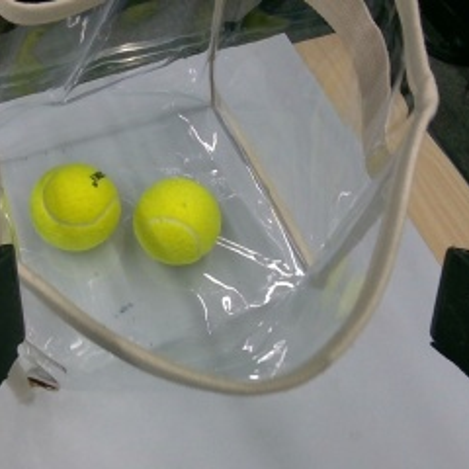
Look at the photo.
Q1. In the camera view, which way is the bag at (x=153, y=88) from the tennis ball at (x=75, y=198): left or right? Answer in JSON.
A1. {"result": "right"}

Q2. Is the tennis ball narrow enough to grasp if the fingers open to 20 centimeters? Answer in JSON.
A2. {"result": true}

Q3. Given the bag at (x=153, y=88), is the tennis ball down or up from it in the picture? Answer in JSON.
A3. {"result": "down"}

